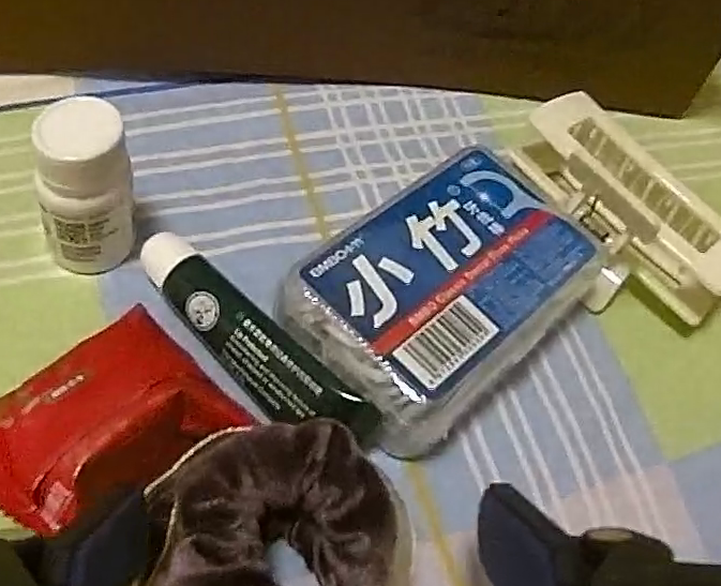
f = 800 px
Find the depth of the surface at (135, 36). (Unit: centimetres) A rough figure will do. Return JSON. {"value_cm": 25}
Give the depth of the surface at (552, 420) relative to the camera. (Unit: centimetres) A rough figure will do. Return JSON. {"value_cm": 22}
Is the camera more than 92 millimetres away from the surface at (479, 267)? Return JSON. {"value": true}
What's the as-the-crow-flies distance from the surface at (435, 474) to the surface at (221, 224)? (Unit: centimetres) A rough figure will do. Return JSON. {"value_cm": 10}
